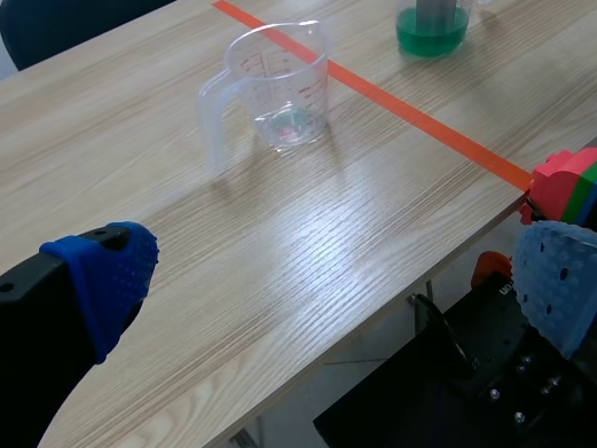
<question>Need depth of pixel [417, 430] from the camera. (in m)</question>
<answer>around 0.464 m</answer>
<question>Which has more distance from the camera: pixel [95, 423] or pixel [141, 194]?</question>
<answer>pixel [141, 194]</answer>
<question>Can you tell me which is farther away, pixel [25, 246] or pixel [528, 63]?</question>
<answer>pixel [528, 63]</answer>
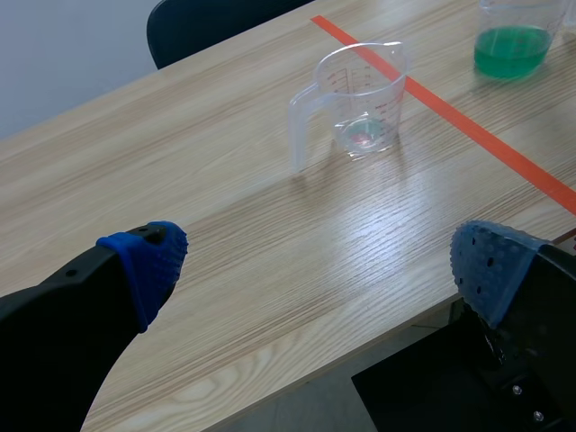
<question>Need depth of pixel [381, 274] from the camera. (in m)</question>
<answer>around 0.304 m</answer>
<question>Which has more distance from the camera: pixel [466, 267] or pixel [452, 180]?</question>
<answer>pixel [452, 180]</answer>
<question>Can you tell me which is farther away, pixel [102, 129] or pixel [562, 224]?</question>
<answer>pixel [102, 129]</answer>
